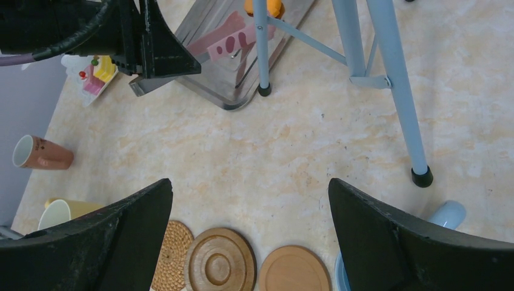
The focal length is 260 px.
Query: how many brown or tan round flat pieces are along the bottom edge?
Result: There are three.
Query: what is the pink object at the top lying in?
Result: the grey tray
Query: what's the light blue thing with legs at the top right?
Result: It looks like a light blue tripod or stand with black feet.
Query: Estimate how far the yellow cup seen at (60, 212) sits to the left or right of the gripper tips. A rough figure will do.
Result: left by 306 mm
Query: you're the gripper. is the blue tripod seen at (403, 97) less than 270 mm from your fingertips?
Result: yes
